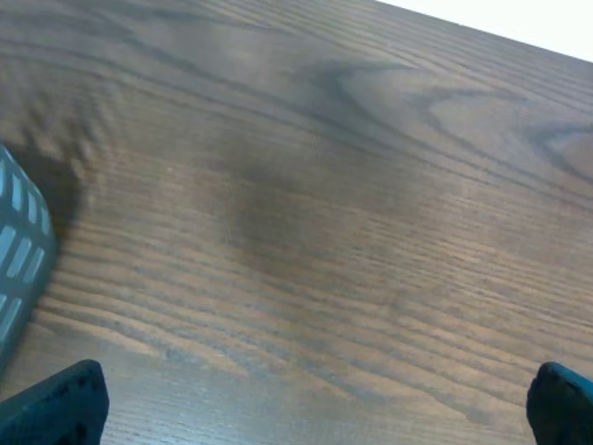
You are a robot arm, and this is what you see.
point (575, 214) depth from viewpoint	38.1 centimeters
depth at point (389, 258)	35.1 centimeters
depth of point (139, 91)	36.9 centimeters
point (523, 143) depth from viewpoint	39.6 centimeters
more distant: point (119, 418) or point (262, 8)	Point (262, 8)
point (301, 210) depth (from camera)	35.4 centimeters
